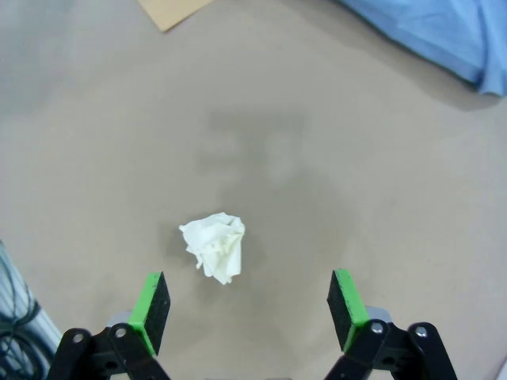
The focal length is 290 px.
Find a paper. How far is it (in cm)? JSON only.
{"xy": [215, 246], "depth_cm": 21.9}
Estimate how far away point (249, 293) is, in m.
0.242
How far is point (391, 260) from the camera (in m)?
0.237
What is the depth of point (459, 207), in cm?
23.2
